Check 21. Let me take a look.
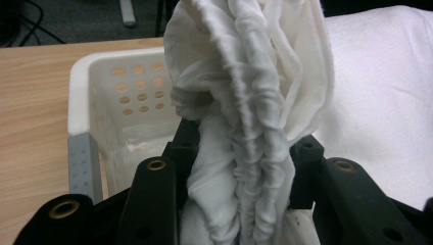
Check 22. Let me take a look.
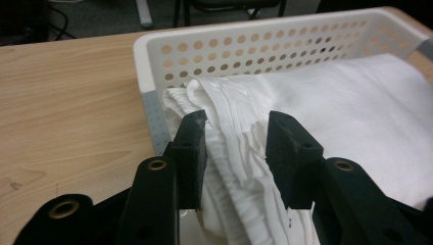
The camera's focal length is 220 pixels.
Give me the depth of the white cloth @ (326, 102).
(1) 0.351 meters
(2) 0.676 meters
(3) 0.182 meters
3
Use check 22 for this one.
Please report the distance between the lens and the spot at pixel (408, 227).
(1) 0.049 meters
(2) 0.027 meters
1
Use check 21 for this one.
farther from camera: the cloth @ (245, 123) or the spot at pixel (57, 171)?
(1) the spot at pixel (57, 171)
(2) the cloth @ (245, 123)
1
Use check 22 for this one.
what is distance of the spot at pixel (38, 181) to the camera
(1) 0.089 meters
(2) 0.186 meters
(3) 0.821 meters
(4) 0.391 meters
2
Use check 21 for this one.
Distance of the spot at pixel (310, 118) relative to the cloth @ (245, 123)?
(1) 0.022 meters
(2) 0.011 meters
1
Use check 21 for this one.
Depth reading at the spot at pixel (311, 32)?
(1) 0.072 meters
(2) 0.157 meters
1
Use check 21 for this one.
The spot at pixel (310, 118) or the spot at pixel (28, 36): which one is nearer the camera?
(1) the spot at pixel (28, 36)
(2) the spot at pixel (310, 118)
2
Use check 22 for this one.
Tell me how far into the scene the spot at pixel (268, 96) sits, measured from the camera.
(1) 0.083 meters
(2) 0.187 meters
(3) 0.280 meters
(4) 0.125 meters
2
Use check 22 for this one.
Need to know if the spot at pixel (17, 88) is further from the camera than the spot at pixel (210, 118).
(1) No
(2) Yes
2
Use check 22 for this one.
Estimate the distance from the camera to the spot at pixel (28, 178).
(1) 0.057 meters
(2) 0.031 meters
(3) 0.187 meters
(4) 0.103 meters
3
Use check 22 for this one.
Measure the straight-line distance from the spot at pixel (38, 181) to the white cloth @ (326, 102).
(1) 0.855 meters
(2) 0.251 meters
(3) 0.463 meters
2
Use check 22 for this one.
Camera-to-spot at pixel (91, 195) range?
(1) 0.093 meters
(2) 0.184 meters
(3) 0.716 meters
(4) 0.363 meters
2
